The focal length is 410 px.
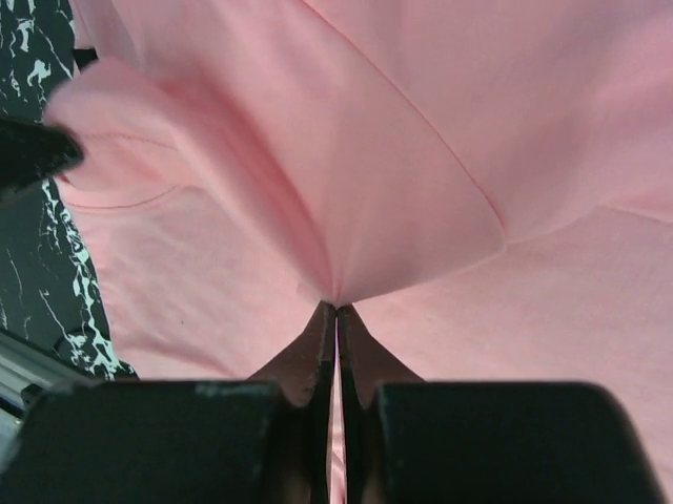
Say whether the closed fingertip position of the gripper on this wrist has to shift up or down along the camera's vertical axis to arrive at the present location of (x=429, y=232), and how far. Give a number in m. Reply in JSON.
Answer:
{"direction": "up", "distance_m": 0.029}

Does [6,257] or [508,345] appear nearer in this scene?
[508,345]

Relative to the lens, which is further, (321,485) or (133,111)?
(133,111)

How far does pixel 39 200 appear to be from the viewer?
271mm

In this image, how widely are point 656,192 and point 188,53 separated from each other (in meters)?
0.187

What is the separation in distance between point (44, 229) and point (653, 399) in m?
0.360

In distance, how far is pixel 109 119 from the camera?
0.485ft

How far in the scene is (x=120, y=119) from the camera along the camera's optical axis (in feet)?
0.487

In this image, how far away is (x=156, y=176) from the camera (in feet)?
0.576

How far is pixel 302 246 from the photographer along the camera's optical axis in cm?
16.8

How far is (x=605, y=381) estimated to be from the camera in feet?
0.560

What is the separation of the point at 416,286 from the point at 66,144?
0.491 ft

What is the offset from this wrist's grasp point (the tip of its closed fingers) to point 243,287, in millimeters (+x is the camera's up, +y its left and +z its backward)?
(2, 52, -79)

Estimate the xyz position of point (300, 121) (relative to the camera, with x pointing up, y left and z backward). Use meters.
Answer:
(0.055, 0.016, -0.166)

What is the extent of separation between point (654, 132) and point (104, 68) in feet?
0.628

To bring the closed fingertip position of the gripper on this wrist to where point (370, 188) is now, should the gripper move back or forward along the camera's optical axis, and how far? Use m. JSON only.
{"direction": "forward", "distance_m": 0.020}

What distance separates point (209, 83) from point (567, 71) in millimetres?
136

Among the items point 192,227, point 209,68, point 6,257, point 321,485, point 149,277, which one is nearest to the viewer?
point 321,485

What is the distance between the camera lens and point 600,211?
14.8cm

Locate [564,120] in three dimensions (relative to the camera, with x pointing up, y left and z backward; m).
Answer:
(0.047, -0.077, -0.140)

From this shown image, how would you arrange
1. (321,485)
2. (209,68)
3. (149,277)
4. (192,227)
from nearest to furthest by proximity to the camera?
1. (321,485)
2. (209,68)
3. (192,227)
4. (149,277)

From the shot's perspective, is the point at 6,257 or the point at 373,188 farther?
the point at 6,257

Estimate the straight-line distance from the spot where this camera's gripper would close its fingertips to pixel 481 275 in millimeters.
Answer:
67

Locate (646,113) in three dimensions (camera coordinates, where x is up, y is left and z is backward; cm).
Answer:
(4.6, -9.8, -13.1)

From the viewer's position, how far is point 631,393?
0.168 m

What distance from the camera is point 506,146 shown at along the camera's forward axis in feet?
0.492

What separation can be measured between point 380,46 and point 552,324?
0.429ft
